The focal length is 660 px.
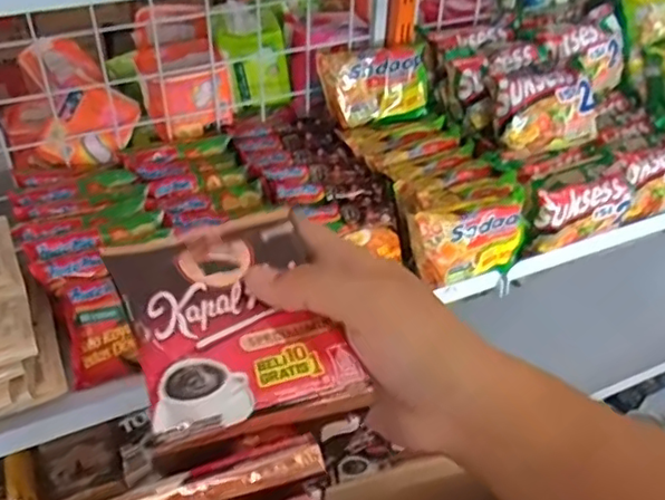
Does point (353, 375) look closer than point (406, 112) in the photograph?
Yes

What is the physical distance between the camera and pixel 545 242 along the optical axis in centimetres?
79.8

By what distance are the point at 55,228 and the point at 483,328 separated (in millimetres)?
1364

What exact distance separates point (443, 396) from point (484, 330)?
1.62 m

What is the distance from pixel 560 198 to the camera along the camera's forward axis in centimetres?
76.4

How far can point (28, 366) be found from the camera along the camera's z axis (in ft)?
1.99

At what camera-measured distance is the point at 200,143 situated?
2.725 ft

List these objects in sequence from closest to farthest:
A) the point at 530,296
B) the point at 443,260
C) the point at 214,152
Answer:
the point at 443,260 → the point at 214,152 → the point at 530,296

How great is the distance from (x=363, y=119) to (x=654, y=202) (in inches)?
15.41

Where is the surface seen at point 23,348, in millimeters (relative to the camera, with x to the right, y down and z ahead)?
(-272, 87, 586)

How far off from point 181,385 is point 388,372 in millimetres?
82

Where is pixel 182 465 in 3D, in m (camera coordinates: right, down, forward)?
(-0.058, 0.083, 0.256)

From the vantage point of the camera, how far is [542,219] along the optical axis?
2.556ft

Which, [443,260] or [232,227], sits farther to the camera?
[443,260]

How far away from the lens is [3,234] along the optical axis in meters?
0.69

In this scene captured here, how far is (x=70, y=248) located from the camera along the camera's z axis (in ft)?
2.23

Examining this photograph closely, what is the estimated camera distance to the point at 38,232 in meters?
0.69

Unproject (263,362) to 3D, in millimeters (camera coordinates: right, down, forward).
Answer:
(-27, 44, 261)

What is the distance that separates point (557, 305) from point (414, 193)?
1.17 m

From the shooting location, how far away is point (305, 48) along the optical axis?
2.833 ft

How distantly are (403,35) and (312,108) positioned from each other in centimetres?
15.2

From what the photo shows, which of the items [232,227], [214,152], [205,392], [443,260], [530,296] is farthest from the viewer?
[530,296]

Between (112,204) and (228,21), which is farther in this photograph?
(228,21)
